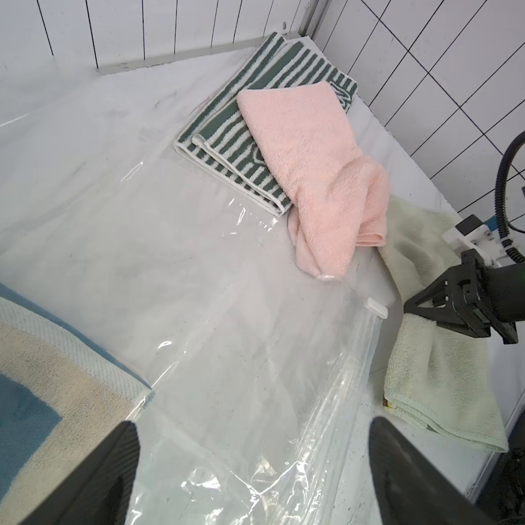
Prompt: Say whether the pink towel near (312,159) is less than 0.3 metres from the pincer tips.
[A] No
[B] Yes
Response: [A] No

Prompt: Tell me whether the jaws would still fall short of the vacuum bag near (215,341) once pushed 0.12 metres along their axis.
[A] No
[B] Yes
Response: [B] Yes

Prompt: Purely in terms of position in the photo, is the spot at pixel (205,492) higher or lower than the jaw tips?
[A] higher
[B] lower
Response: [B] lower

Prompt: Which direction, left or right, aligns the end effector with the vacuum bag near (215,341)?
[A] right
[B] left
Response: [B] left

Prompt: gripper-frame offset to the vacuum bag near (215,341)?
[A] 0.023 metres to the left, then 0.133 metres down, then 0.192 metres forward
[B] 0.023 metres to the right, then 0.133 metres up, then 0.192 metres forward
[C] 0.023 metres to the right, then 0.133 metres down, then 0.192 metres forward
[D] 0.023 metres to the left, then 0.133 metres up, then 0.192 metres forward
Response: [A] 0.023 metres to the left, then 0.133 metres down, then 0.192 metres forward

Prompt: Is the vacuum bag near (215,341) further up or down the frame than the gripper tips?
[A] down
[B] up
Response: [B] up

